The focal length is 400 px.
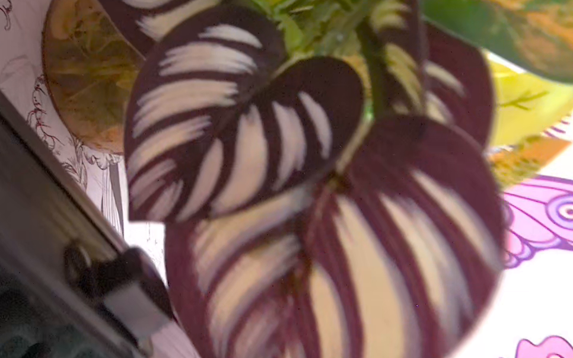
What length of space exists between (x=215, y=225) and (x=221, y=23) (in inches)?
1.70

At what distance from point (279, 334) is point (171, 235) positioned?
0.03 meters

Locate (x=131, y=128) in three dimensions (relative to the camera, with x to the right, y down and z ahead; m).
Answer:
(-0.035, -0.011, 0.086)

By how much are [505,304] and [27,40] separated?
393mm

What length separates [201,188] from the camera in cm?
8.3

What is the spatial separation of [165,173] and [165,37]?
31 millimetres

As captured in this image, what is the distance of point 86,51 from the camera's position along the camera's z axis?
0.771 ft

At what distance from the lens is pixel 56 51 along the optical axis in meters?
0.23

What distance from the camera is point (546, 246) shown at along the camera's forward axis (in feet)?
1.09

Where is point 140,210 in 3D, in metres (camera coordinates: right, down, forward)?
(-0.032, 0.007, 0.084)

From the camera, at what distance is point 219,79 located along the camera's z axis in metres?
0.09

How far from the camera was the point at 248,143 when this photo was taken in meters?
0.08

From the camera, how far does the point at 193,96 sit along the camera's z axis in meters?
0.09

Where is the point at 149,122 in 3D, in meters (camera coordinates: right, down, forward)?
(-0.031, -0.012, 0.085)

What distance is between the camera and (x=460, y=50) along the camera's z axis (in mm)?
96

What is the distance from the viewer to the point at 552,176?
0.30m
